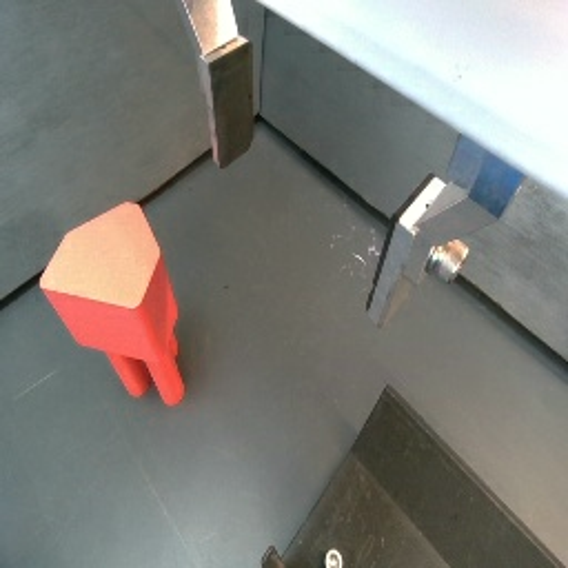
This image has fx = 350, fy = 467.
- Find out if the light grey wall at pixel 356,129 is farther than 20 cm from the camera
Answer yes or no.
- Yes
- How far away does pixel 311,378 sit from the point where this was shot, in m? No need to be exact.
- 0.25 m
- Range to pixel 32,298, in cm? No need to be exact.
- 28 cm
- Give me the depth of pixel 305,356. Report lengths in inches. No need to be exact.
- 10 in
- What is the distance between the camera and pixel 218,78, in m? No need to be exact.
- 0.13 m
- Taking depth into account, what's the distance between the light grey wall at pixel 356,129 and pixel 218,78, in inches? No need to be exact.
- 9 in
